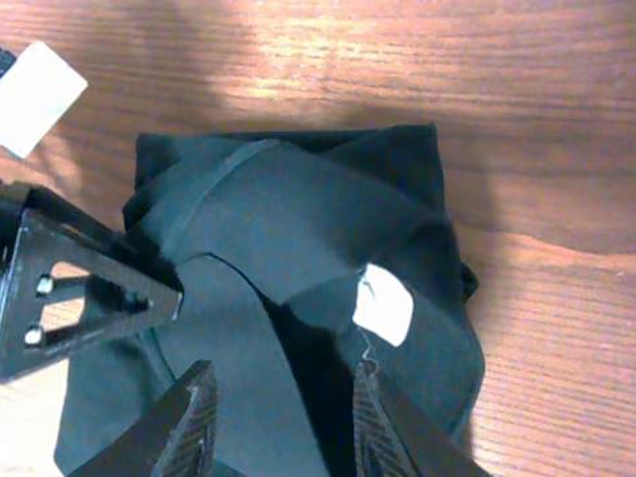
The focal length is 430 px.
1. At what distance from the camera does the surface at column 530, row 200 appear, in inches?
Its depth is about 8.9 inches.
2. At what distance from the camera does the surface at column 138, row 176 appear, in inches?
Its depth is about 10.4 inches.
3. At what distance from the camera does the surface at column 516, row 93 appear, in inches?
Its depth is about 9.1 inches.
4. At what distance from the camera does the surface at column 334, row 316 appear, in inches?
Its depth is about 8.2 inches.
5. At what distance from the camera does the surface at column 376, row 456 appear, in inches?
Its depth is about 3.1 inches.
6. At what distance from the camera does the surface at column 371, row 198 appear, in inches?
Its depth is about 7.7 inches.
